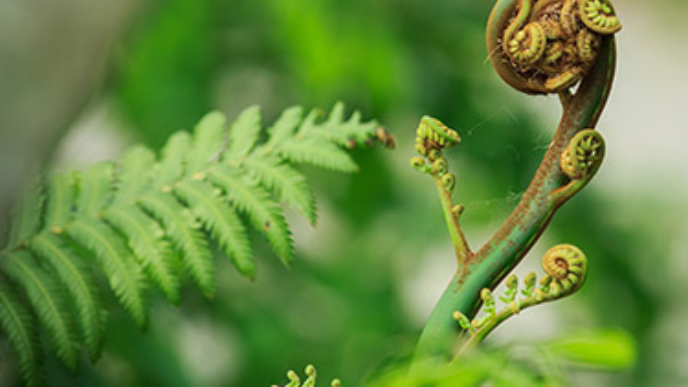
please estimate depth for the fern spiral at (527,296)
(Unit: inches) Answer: The depth is 16.5 in.
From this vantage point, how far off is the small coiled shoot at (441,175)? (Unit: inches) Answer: Maybe 17.2 in.
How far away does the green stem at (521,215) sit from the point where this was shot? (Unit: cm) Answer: 41.9 cm or so.
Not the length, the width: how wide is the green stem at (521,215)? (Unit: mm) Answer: Something like 10 mm.
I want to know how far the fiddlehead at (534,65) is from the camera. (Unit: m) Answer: The fiddlehead at (534,65) sits about 0.433 m away.
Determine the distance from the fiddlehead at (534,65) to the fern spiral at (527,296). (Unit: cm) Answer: I get 6.8 cm.
